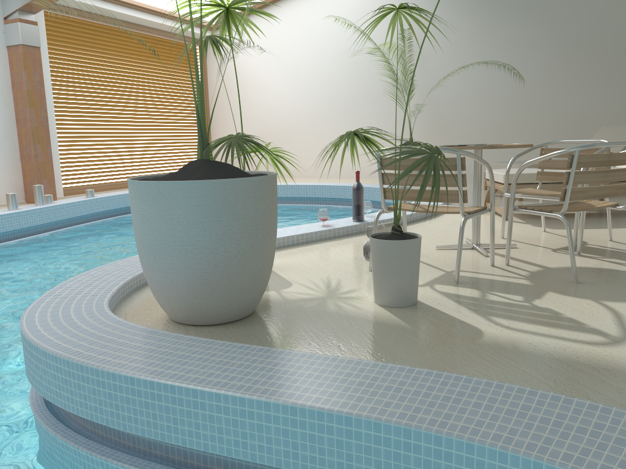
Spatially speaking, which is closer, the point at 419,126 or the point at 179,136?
the point at 419,126

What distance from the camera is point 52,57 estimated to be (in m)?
8.71

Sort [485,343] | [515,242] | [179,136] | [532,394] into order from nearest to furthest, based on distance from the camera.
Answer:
[532,394] → [485,343] → [515,242] → [179,136]

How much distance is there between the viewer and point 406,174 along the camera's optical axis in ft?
7.09

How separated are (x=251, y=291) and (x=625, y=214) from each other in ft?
14.3

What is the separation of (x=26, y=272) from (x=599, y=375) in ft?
14.6

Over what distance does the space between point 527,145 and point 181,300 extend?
2407mm

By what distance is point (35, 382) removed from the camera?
2062 millimetres

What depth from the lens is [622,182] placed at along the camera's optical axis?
16.1 ft

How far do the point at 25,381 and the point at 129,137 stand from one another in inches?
339

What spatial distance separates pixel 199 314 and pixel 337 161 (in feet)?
29.5

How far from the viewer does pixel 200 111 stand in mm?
2383

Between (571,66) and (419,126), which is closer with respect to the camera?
(571,66)

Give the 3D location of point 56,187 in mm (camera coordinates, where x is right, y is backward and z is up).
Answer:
(-3960, -8371, 722)

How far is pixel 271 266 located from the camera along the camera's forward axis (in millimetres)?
2459

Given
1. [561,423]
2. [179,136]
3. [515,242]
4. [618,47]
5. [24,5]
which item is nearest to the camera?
[561,423]

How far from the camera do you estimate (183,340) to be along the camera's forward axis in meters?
1.98

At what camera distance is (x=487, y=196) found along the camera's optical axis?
5.69 metres

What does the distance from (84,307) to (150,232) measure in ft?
1.73

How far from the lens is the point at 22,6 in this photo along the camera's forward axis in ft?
23.9

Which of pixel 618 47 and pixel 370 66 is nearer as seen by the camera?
pixel 618 47

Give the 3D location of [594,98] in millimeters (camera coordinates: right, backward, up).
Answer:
(4642, -8940, 2243)

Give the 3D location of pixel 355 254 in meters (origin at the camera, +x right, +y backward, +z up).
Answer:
(0.29, -3.75, -0.14)
